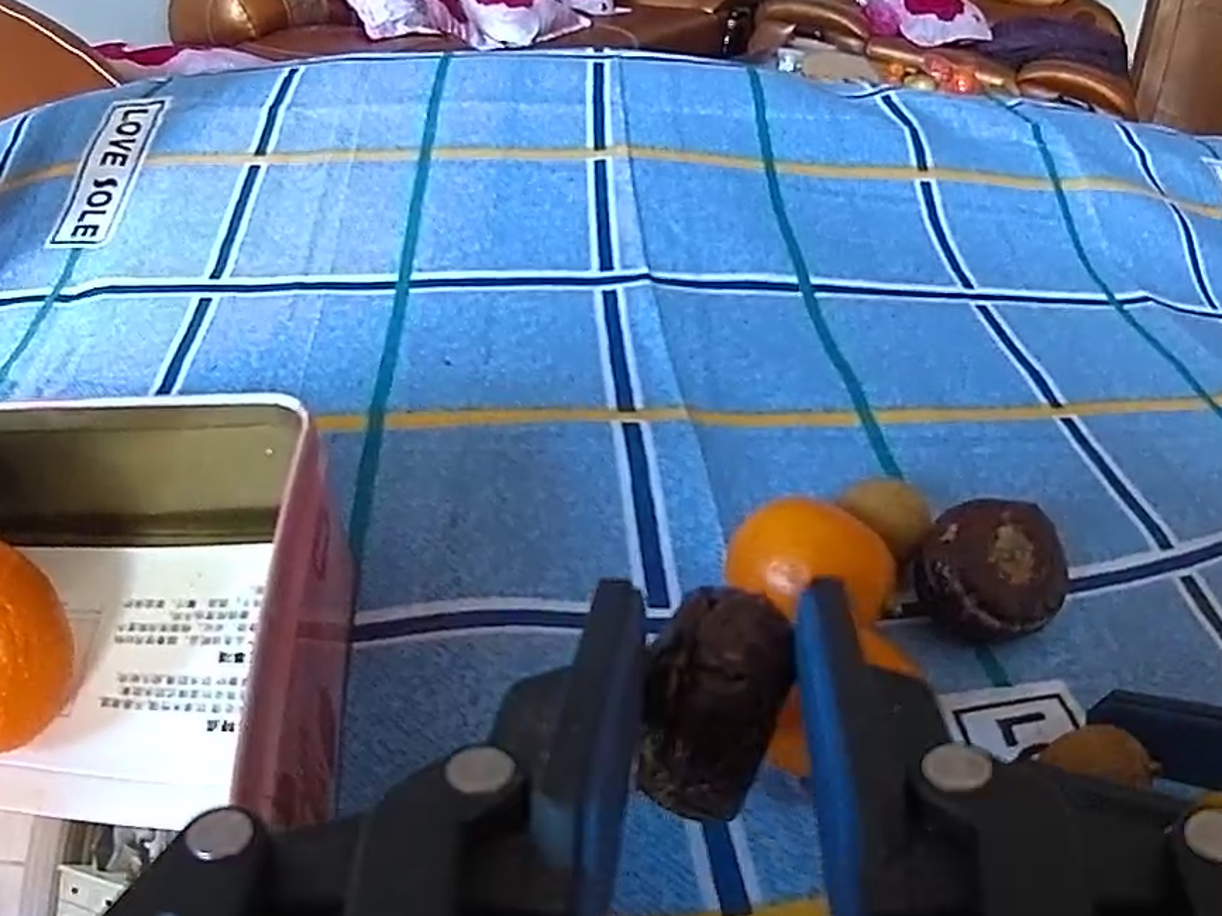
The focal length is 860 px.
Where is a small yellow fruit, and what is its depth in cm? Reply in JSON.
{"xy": [888, 508], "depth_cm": 21.3}
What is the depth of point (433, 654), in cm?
18.0
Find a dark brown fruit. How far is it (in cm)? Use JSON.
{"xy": [991, 565], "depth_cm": 19.7}
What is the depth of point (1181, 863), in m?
0.060
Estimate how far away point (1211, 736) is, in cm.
14.7
